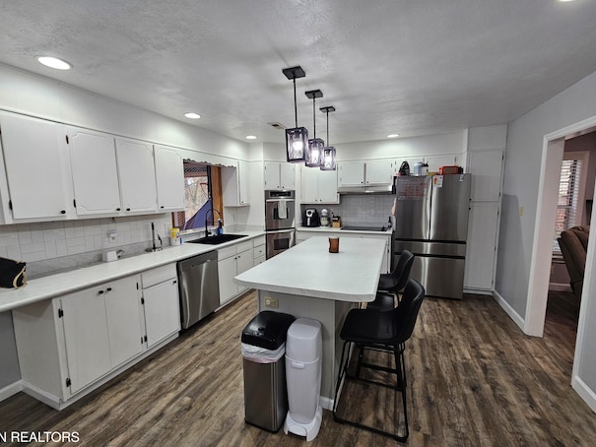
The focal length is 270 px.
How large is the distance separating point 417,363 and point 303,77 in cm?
264

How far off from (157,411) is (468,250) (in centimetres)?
424

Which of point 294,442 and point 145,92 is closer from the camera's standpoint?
point 294,442

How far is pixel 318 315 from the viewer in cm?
187

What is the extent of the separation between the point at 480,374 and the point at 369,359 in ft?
2.96

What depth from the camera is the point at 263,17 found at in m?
1.37

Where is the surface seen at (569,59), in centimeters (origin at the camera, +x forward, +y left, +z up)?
(187, -186, 112)

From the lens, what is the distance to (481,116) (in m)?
3.32

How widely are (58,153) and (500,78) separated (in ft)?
11.7

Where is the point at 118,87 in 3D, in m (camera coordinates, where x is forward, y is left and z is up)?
(2.25, 1.51, 1.15)

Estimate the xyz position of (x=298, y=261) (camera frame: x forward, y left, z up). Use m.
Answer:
(2.39, -0.01, -0.33)

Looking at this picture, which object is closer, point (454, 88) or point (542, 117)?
point (454, 88)

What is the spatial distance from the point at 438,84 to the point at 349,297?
1.98m

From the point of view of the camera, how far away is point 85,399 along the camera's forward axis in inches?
80.0

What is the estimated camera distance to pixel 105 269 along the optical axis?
92.8 inches

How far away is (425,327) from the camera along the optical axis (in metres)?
3.13

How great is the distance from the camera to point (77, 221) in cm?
245

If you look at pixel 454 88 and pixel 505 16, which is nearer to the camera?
pixel 505 16

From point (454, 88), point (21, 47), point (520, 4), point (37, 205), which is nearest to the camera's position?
point (520, 4)

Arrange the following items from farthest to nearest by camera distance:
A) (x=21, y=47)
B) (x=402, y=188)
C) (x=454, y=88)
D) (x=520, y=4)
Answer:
(x=402, y=188)
(x=454, y=88)
(x=21, y=47)
(x=520, y=4)

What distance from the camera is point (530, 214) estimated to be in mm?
2972

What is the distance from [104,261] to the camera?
2.61m

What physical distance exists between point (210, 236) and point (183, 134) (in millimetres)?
1500
